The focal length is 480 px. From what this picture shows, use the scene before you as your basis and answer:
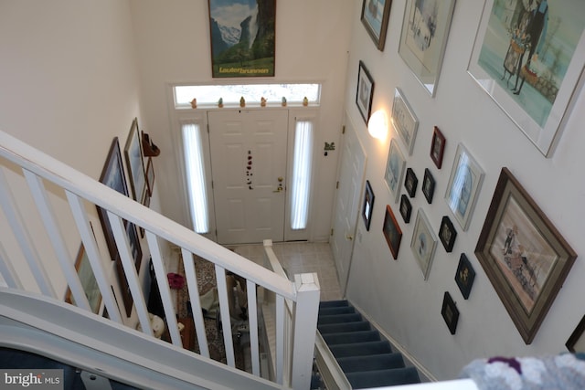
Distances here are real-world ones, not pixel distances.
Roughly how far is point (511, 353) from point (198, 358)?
1.37 m

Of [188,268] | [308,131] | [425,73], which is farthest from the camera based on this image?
[308,131]

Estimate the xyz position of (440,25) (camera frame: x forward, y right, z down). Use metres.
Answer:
(2.79, 0.85, -0.98)

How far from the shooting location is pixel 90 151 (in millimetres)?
3193

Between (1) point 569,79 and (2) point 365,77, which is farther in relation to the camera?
(2) point 365,77

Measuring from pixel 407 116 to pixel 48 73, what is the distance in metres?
2.25

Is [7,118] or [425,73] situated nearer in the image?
[7,118]

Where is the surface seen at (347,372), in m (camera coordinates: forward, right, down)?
(3.54, 0.40, 1.30)

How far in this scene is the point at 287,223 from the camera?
21.2 ft

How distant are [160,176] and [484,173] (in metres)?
4.24

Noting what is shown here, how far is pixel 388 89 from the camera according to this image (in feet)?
12.6

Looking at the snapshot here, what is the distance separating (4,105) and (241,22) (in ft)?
10.3

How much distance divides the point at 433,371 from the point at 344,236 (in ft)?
8.91

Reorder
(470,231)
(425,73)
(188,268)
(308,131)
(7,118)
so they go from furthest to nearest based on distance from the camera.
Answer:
(308,131) → (425,73) → (470,231) → (7,118) → (188,268)

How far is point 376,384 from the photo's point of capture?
3.25 meters

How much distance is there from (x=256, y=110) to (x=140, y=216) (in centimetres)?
418

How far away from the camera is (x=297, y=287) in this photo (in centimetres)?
170

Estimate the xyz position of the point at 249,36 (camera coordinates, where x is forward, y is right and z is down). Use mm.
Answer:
(4934, -433, -1621)

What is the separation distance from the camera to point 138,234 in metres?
4.55

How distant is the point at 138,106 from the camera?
489cm

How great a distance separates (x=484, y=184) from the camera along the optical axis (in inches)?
93.2

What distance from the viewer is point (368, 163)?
4484 millimetres

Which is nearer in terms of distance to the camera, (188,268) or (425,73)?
(188,268)
